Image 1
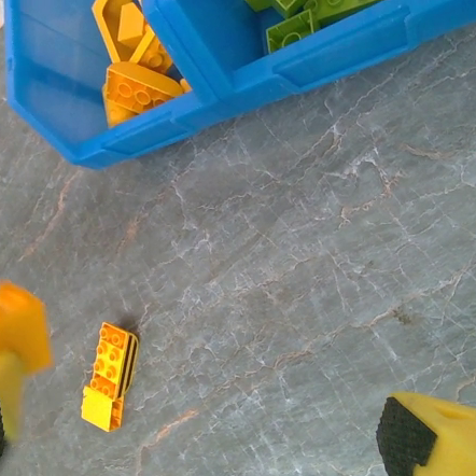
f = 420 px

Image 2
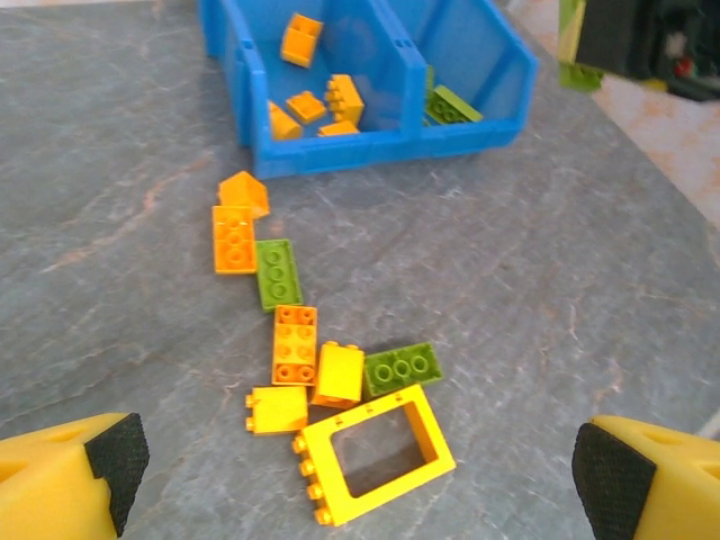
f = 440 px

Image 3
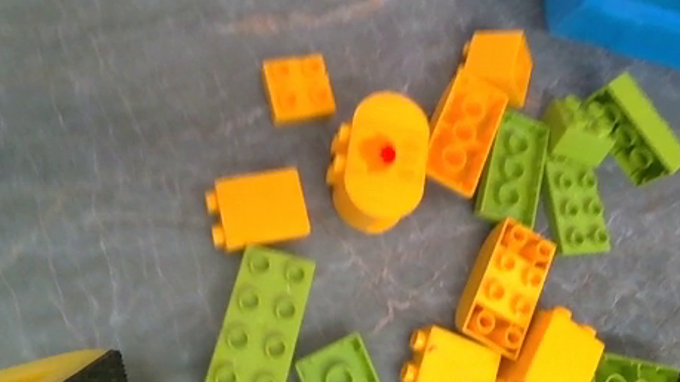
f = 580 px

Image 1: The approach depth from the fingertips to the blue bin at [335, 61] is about 0.200 metres.
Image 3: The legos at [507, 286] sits 0.205 metres from the gripper's fingertips.
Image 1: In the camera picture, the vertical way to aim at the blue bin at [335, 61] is up.
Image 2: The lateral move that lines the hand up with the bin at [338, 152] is 0.022 metres left.
